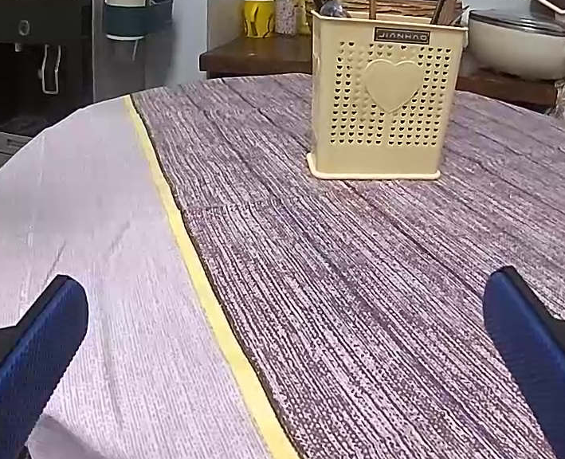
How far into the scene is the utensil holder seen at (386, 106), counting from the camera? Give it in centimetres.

Roughly 43.6 cm.

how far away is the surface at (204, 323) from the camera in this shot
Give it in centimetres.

I'd say 28.4 cm.

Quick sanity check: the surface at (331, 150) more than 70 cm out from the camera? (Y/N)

N.

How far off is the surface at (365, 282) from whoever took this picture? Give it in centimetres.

About 32.9 cm from the camera.

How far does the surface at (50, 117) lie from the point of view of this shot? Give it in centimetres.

About 96.2 cm from the camera.

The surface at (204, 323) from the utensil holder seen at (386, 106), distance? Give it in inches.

That's roughly 10.6 in.

